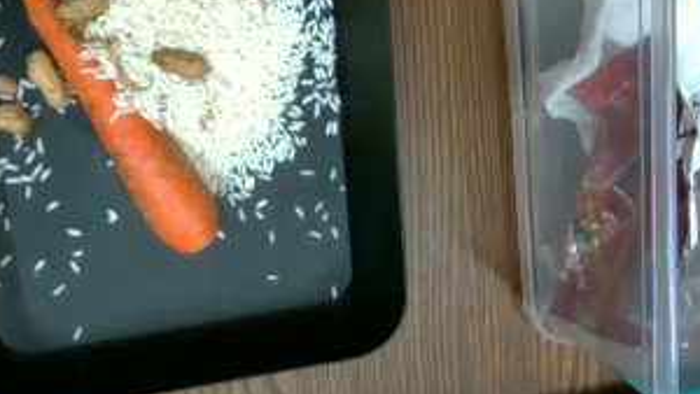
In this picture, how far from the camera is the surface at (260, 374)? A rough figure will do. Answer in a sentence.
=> The camera is 0.35 m from the surface at (260, 374).
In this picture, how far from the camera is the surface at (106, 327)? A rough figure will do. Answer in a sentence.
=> The camera is 0.33 m from the surface at (106, 327).
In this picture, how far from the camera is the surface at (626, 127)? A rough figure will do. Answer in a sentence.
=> The camera is 0.32 m from the surface at (626, 127).
